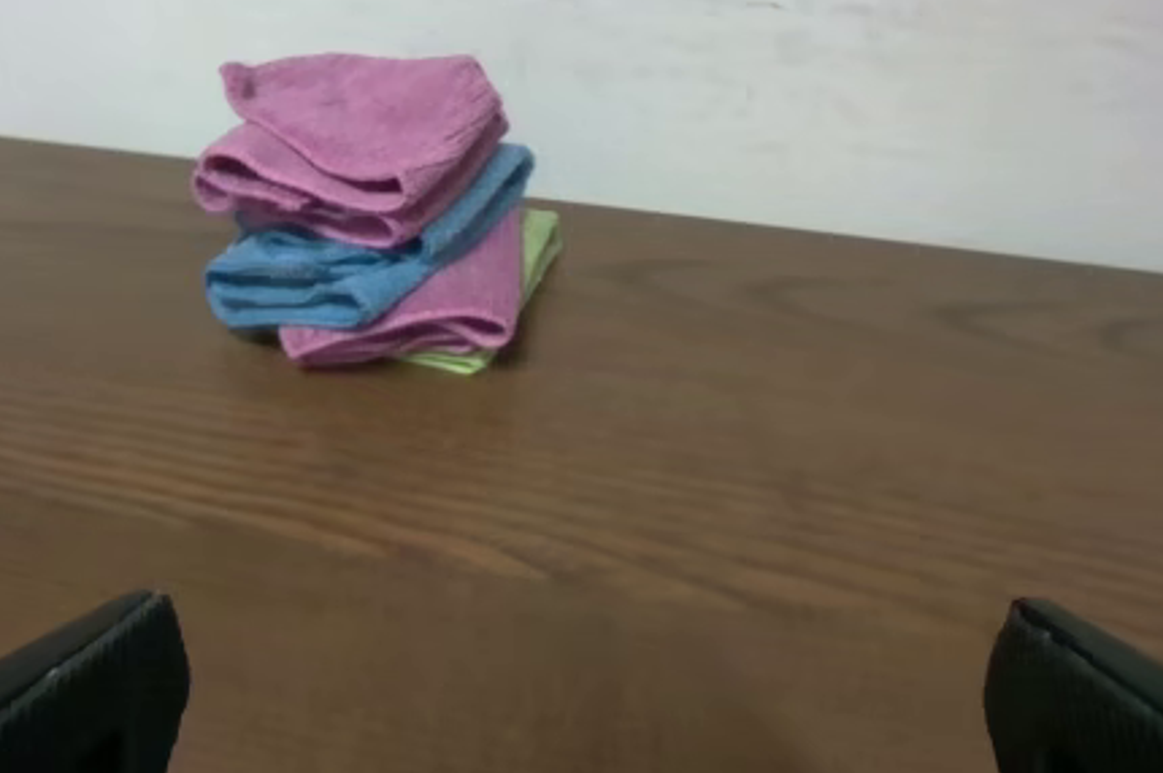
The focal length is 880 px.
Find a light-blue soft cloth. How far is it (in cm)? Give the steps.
Pixel: (293, 277)
Edge pixels: (215, 308), (509, 209)
Apparent span = √((509 − 215)² + (308 − 209)²) = 310 px
Actual span ≈ 15.6 cm
Depth = focal length × actual span / apparent span = 880 × 15.6 / 310 = 44.3 cm
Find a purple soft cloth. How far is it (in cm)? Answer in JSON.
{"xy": [455, 317], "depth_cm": 41.0}
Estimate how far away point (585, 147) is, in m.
0.639
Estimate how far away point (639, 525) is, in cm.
35.4
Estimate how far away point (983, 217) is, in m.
0.619
